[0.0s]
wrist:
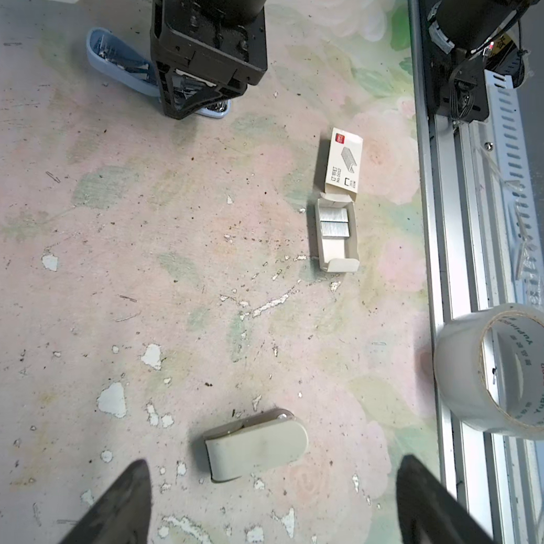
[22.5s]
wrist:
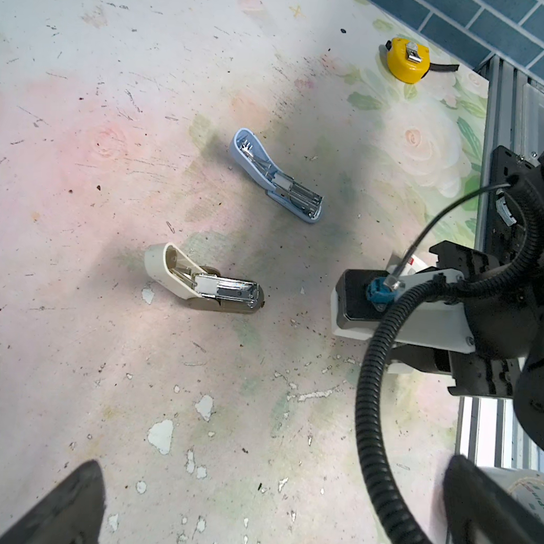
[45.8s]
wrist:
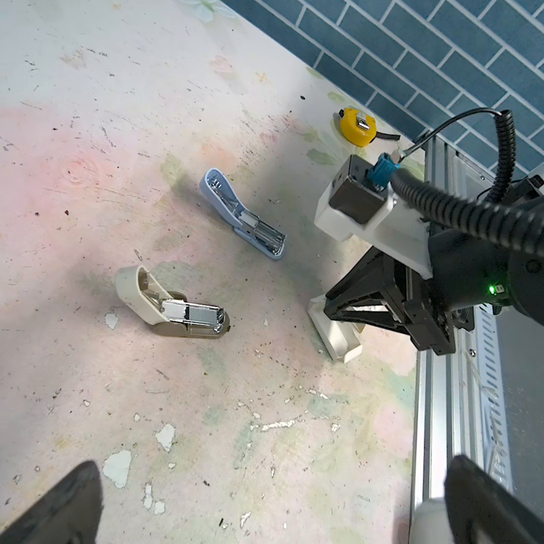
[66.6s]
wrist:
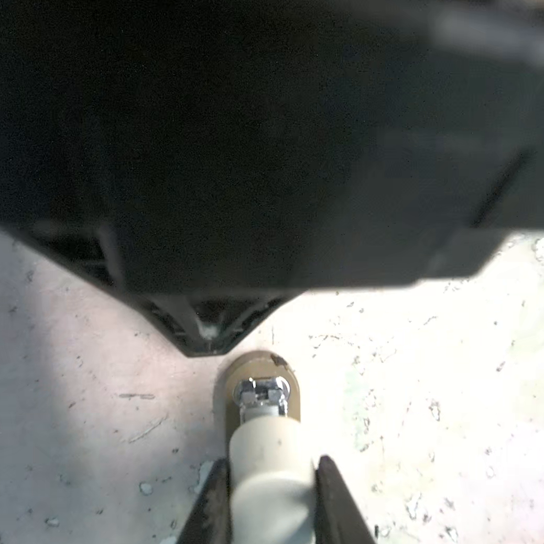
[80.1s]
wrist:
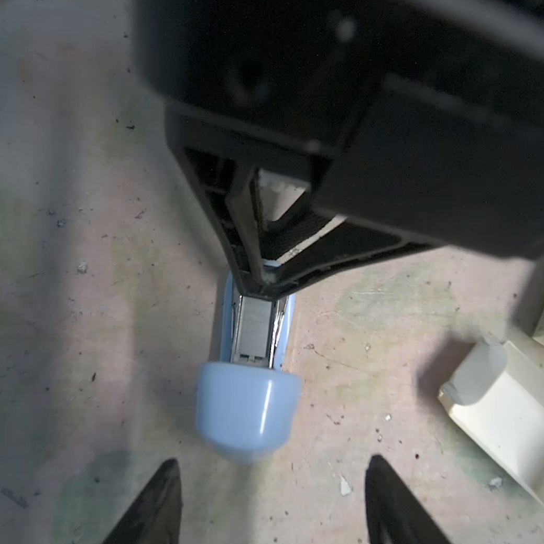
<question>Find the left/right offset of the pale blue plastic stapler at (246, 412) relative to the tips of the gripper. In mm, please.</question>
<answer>left 7</answer>
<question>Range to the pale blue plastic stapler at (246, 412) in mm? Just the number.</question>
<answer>111</answer>
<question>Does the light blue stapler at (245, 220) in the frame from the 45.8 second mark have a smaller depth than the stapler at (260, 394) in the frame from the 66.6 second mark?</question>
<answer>no</answer>
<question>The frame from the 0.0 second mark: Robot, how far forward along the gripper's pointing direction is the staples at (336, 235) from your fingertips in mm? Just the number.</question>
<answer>218</answer>
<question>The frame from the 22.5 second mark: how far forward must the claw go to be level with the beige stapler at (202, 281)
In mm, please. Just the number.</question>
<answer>189</answer>
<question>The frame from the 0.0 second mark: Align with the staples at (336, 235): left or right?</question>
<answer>right</answer>
